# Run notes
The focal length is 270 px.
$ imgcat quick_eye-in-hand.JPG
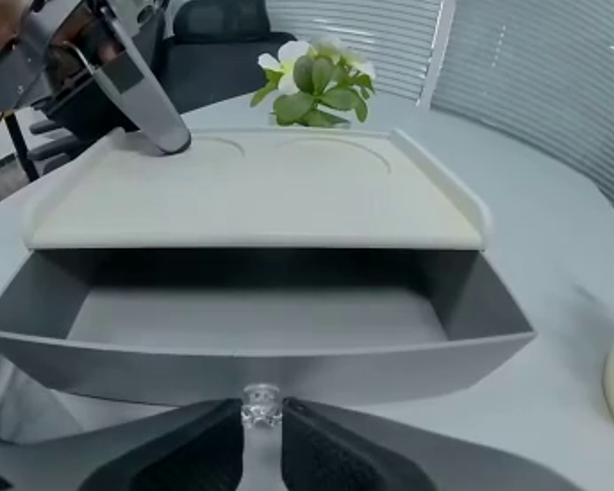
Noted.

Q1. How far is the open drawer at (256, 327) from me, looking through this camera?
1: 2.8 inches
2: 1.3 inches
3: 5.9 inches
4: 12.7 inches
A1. 3

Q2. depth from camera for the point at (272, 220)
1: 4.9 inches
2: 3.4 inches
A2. 1

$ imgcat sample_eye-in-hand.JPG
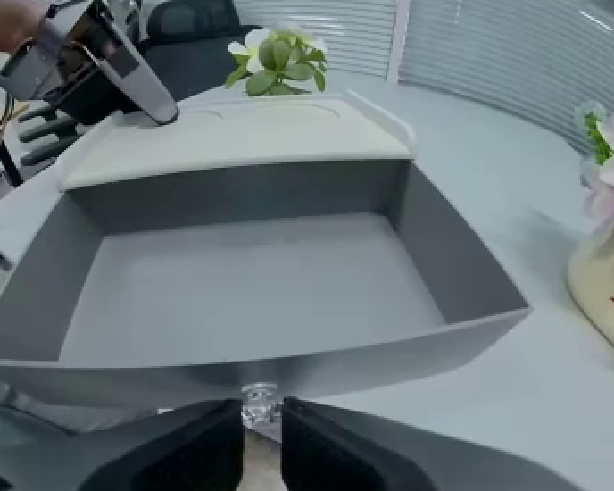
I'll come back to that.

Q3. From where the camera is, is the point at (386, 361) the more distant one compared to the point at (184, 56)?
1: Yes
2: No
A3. 2

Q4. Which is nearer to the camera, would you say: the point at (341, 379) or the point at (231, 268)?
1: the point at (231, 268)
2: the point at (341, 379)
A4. 2

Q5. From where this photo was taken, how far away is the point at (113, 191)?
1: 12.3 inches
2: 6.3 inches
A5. 2

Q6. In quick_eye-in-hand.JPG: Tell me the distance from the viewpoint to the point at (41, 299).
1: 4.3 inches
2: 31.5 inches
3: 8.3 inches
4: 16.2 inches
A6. 1

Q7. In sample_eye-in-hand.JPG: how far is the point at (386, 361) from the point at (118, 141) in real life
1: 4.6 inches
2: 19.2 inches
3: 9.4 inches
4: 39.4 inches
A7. 3

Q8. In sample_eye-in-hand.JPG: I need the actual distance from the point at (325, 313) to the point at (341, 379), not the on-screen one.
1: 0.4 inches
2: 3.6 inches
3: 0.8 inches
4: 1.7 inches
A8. 4

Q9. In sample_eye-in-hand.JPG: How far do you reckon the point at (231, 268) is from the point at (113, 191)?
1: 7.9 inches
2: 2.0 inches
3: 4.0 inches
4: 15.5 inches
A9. 3

